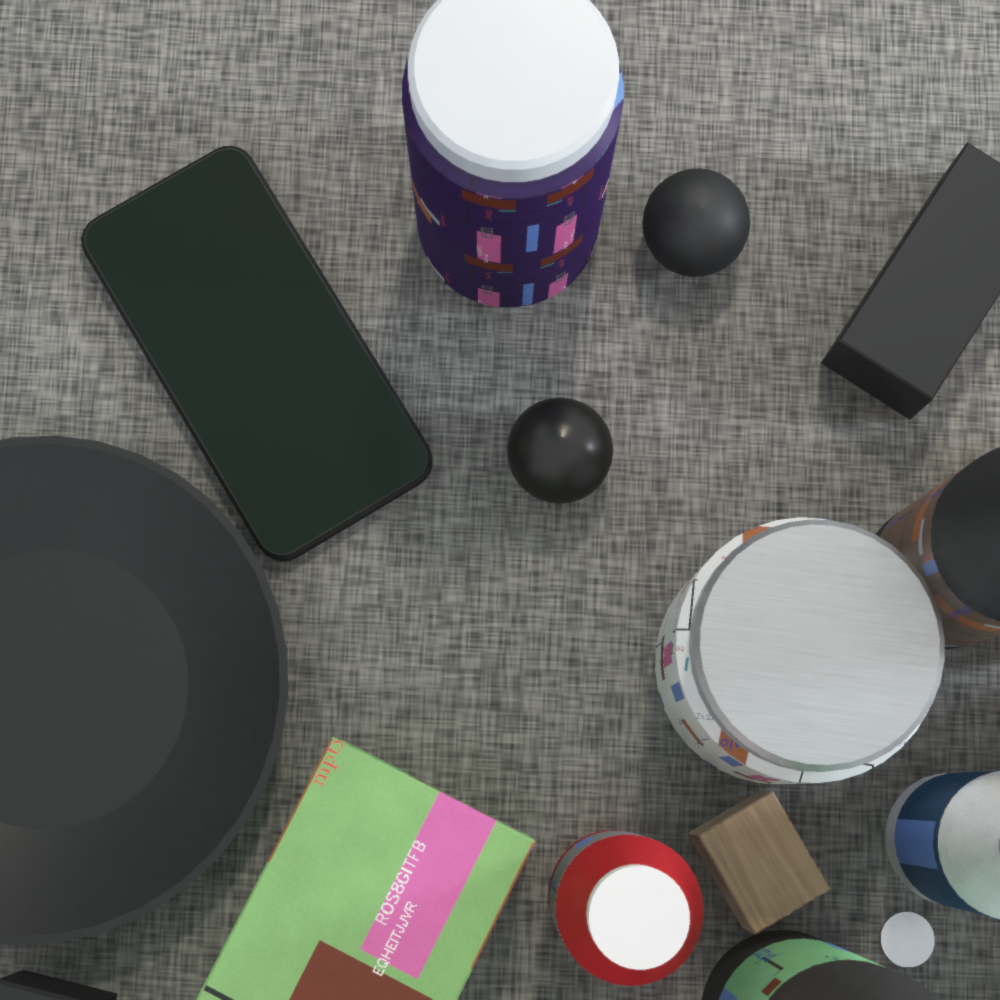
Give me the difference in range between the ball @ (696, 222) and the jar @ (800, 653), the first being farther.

8.4 centimetres

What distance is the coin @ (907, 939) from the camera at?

62.9 centimetres

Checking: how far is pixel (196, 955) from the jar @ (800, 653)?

24.5 centimetres

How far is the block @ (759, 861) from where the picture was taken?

60.3 centimetres

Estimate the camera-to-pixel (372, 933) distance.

56.4 centimetres

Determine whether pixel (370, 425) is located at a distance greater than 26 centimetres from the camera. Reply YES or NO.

YES

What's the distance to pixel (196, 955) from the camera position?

62.8 centimetres

